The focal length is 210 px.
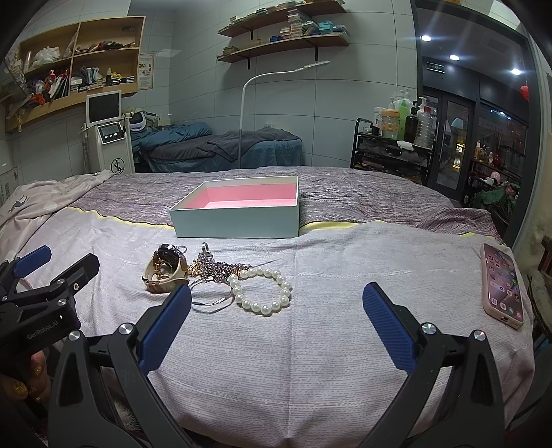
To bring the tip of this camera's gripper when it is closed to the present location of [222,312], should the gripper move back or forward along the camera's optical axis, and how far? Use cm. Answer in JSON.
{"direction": "forward", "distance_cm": 5.5}

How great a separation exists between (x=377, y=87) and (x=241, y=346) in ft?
5.030

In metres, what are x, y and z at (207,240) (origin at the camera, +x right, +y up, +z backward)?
(-0.104, -0.027, -0.314)

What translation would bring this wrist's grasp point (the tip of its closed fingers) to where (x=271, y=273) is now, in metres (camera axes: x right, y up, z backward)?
(-0.005, -0.018, -0.095)

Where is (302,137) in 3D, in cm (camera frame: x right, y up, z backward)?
(21.5, 67.0, -157.2)

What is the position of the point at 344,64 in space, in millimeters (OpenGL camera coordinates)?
(483, 1112, -1128)

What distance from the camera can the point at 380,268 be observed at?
21.8 centimetres

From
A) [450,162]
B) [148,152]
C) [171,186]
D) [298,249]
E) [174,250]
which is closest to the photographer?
[174,250]

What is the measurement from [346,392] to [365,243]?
0.656ft

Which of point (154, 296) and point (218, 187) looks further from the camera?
point (218, 187)

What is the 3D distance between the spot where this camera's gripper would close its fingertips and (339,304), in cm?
8.9

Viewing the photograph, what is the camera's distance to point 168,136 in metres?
1.693

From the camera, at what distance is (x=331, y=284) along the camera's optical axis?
0.681 feet

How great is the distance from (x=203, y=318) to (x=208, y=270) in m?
0.072

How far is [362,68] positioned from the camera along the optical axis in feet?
3.505

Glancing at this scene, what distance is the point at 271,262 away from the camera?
251 millimetres

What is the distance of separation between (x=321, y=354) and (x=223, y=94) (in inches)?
92.25

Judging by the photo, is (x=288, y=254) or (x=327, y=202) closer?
(x=288, y=254)

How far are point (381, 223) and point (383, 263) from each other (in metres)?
0.091

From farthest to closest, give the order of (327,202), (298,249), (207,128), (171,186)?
1. (207,128)
2. (171,186)
3. (327,202)
4. (298,249)

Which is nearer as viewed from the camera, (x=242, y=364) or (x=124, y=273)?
(x=242, y=364)

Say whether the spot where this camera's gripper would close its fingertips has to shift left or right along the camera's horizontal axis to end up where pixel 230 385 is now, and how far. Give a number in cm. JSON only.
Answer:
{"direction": "left", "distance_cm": 3.4}

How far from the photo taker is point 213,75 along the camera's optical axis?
185.9 centimetres

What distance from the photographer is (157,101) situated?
2381 mm

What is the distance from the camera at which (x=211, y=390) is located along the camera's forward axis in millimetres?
115

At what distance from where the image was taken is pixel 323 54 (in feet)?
3.856

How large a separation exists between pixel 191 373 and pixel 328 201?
14.71 inches
